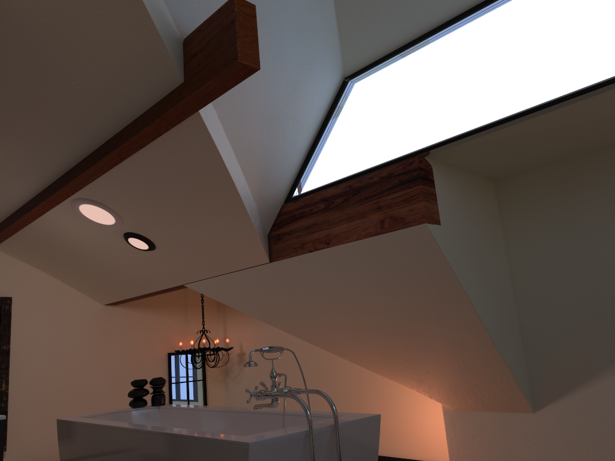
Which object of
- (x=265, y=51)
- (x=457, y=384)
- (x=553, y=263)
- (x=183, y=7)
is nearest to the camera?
(x=183, y=7)

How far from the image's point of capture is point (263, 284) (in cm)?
363

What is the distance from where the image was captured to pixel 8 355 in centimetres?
457

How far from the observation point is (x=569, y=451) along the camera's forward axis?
2.82 metres

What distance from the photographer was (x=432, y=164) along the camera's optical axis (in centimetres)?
277

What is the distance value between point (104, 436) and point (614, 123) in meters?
3.09

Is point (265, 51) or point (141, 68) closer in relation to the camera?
point (141, 68)

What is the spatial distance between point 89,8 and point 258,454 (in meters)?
1.84

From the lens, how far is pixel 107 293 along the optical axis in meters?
4.93

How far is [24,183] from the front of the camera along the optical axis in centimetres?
343

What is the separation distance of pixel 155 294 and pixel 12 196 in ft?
4.78

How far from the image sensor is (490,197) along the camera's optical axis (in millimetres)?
3156

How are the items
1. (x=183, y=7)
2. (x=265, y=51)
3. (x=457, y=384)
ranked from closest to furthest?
(x=183, y=7) → (x=265, y=51) → (x=457, y=384)

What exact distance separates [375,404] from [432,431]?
56cm

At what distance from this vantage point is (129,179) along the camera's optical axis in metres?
3.06

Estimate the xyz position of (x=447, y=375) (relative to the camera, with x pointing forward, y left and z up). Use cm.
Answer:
(316, -83, -73)

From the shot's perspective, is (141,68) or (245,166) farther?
(245,166)

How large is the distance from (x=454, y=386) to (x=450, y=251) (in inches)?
37.3

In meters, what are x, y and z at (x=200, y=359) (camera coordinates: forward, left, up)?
(5.59, 1.12, -1.13)

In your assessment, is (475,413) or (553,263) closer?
(553,263)

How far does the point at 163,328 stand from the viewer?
5.67 meters

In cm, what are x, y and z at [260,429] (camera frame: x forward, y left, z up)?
(312, 28, -104)

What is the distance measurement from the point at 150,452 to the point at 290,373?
2.68 meters
